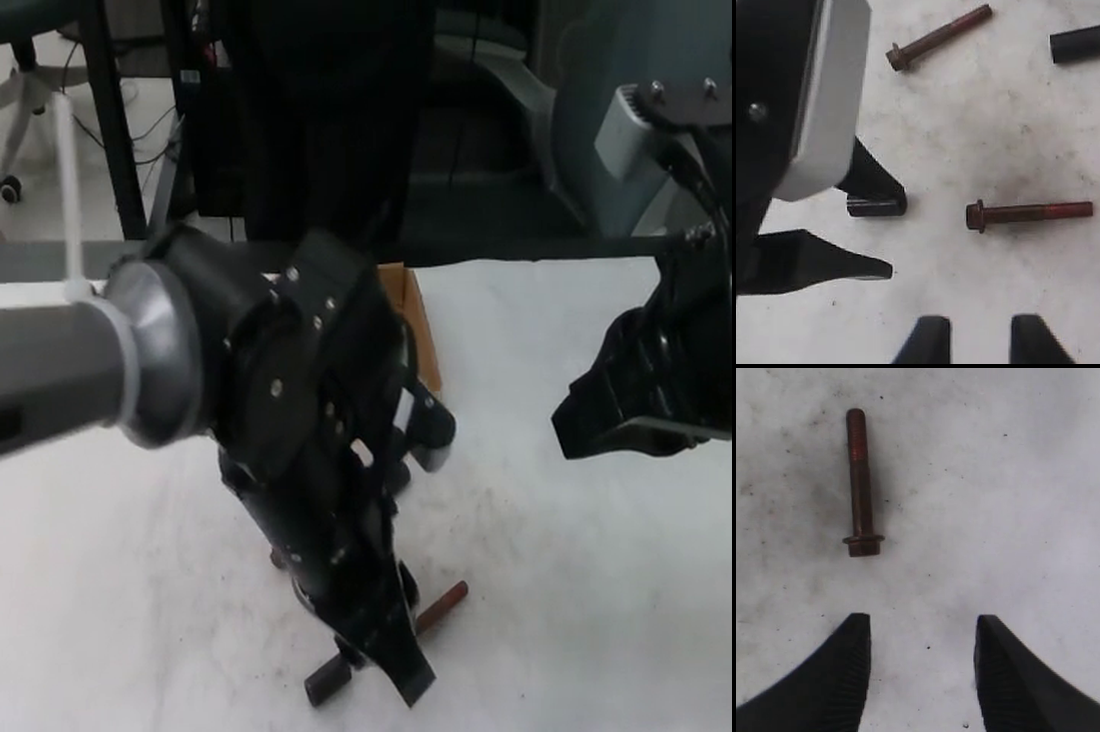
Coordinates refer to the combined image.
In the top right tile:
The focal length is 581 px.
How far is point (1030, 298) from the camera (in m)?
0.338
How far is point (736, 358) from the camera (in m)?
0.377
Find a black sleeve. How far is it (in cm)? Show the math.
Location: (1077, 44)
Edge pixels: (1077, 30), (1082, 60)
Apparent span = √((1082 - 1077)² + (60 - 30)²) = 30 px
Actual span ≈ 1.8 cm
Depth = focal length · actual span / apparent span = 581 · 1.8 / 30 = 34.9 cm
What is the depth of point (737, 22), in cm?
15.7
